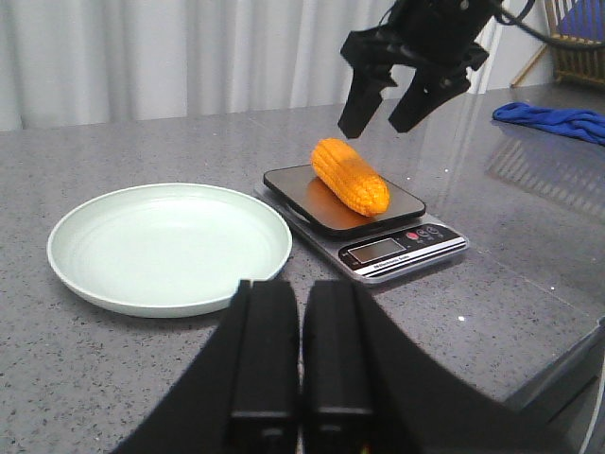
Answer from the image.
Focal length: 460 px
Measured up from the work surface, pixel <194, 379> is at 17.9 centimeters.
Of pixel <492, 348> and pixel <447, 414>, pixel <492, 348> is lower.
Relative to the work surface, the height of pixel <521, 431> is 18.8 centimeters.
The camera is 23.9 centimeters above the work surface.
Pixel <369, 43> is 19.3 centimeters above the work surface.
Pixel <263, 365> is 17.6 centimeters above the work surface.
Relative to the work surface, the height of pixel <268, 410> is 17.7 centimeters.
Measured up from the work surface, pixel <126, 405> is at 0.0 centimeters.
